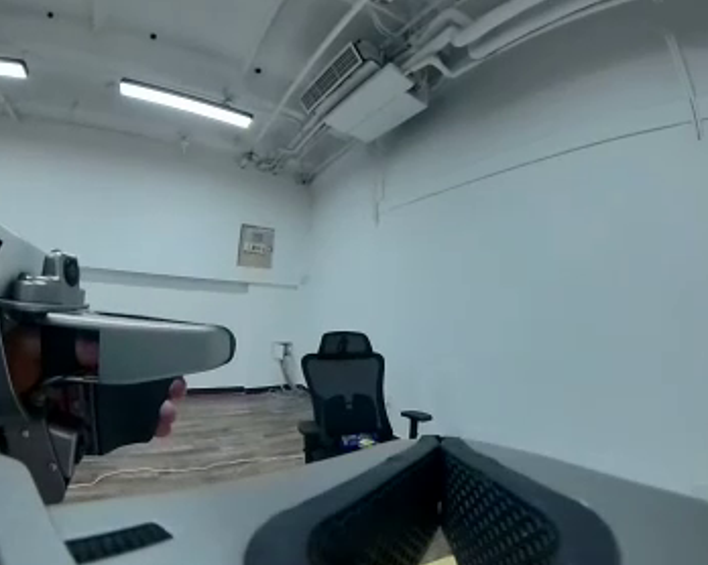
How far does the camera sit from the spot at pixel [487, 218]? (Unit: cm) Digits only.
188.7

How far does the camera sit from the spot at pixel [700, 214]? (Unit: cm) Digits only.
79.3

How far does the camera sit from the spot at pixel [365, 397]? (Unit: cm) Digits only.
182.1

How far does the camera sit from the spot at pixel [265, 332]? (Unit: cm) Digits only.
431.5

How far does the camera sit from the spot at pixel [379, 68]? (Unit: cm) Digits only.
202.2

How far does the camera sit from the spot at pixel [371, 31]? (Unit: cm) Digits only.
219.2

